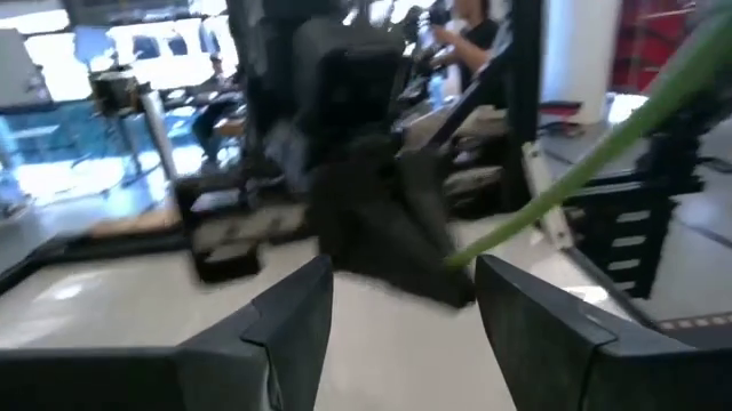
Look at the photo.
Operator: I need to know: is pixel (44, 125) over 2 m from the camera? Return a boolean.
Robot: true
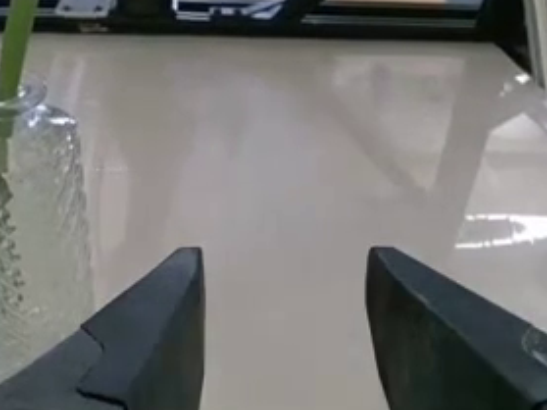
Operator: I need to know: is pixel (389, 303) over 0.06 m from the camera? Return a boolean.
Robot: true
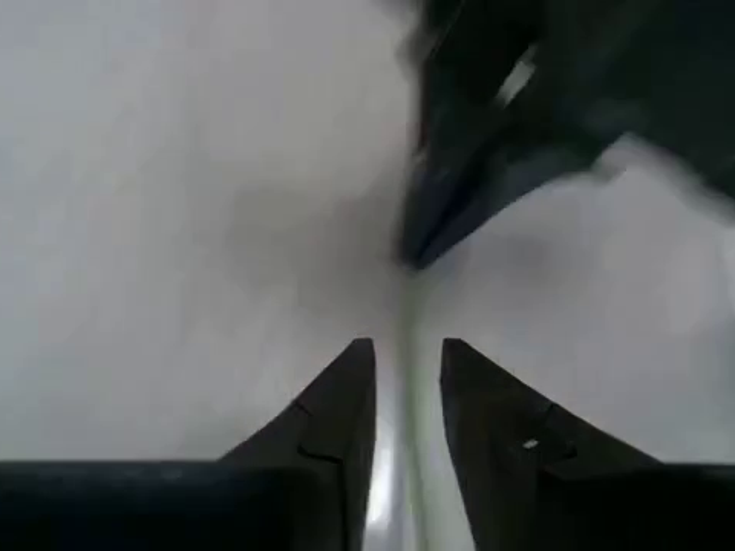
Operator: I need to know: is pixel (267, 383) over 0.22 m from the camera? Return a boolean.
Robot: false
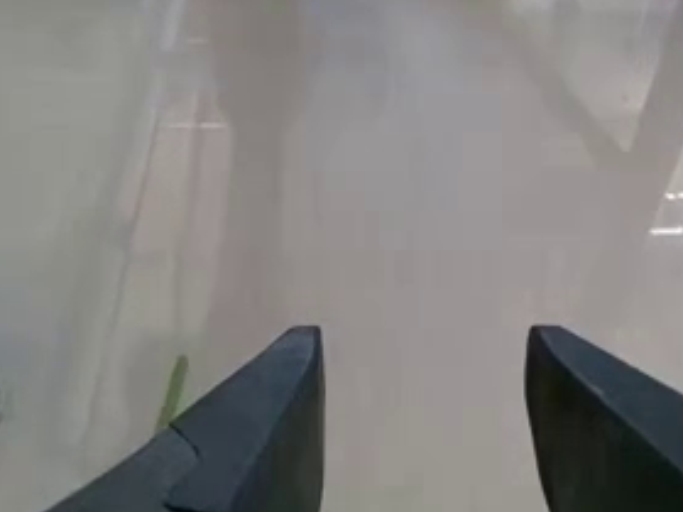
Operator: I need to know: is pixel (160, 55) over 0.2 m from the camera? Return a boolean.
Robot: true
